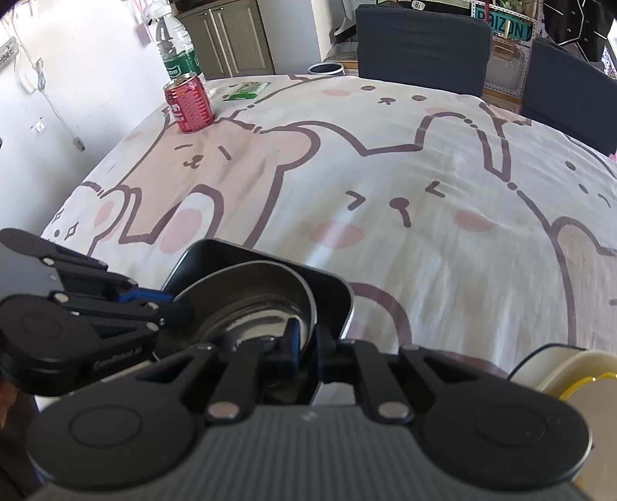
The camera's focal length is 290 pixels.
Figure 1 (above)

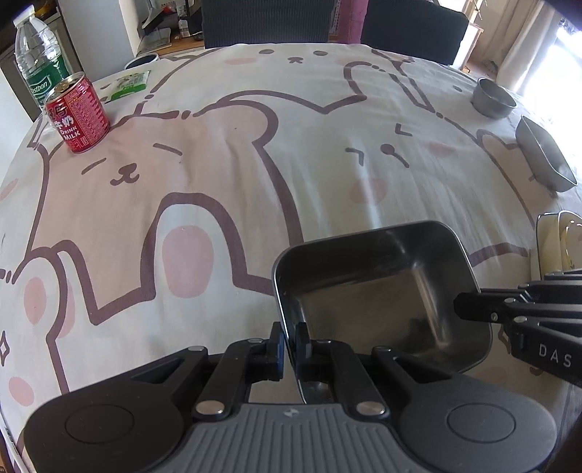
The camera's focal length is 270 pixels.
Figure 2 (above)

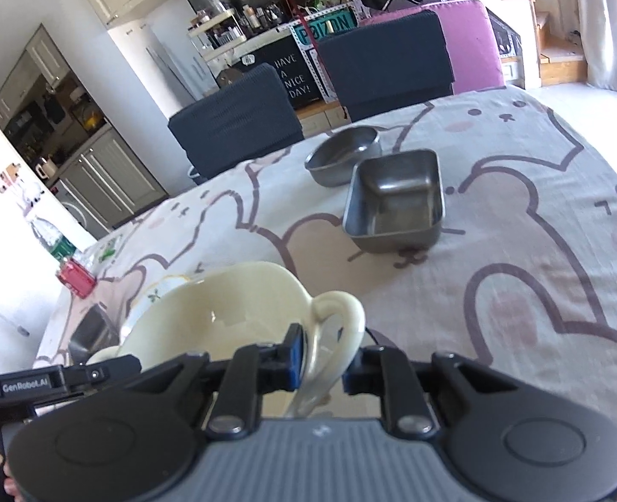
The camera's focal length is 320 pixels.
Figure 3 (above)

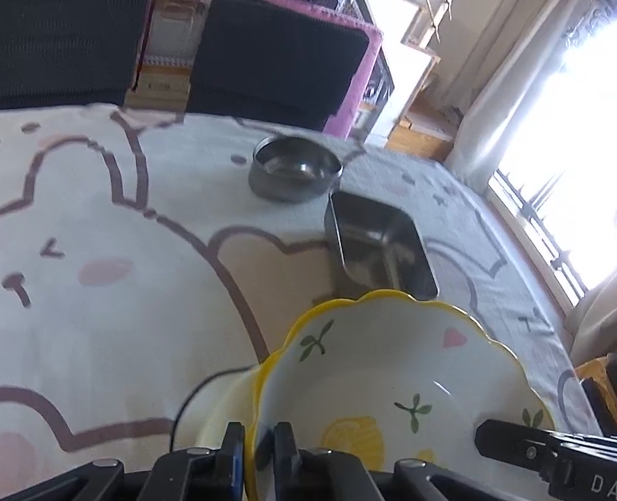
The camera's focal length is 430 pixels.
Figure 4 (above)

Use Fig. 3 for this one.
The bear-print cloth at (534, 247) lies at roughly 10.2 inches from the camera.
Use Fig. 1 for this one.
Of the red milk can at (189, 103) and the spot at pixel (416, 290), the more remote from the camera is the red milk can at (189, 103).
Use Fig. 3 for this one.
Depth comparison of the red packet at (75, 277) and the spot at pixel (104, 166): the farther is the spot at pixel (104, 166).
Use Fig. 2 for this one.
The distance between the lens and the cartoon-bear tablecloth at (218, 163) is 9.5 inches.
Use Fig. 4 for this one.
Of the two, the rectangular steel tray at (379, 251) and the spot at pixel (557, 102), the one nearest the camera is the rectangular steel tray at (379, 251).
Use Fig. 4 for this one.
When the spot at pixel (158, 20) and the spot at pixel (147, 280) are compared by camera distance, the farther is the spot at pixel (158, 20).
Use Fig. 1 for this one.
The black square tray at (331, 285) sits 6.7 inches from the camera.
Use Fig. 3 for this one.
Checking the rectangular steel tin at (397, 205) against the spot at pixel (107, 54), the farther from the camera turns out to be the spot at pixel (107, 54).
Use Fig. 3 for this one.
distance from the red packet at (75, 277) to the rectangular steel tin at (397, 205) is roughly 26.3 inches
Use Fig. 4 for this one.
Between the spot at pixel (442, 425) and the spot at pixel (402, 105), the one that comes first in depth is the spot at pixel (442, 425).
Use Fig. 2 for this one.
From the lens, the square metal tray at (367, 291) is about 7.7 inches away.
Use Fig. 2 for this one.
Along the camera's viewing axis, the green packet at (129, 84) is 11.7 inches out.
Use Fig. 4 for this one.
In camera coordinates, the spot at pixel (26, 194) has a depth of 13.6 inches.
